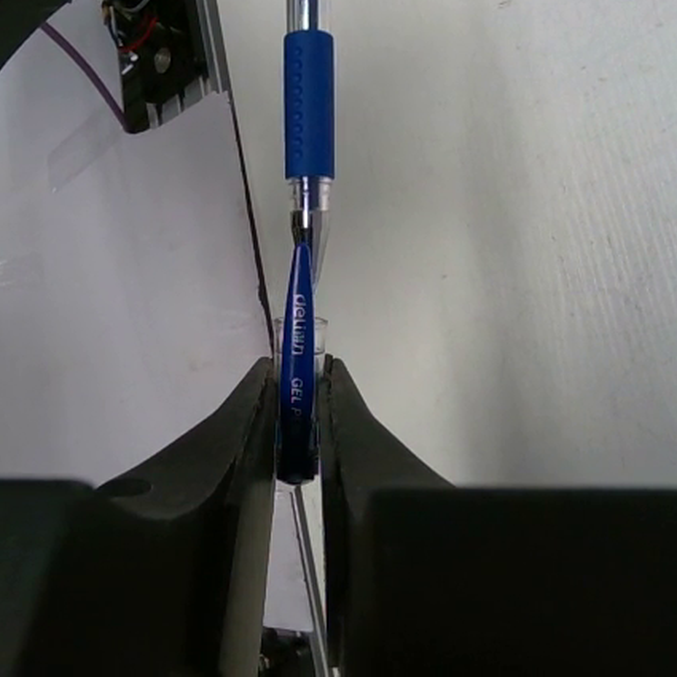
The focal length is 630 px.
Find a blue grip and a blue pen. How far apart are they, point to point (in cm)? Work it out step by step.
Blue grip: pixel (308, 46), depth ≈ 12.4 cm
Blue pen: pixel (298, 383), depth ≈ 12.4 cm
Gap in the image plane ≈ 6.7 cm
Depth gap = 12.4 − 12.4 = 0.0 cm
Distance = √(gap in the image plane² + depth gap²) = √(6.7² + 0.0²) = 6.7 cm
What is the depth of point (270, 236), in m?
0.426
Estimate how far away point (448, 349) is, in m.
0.341
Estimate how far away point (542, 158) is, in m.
0.308
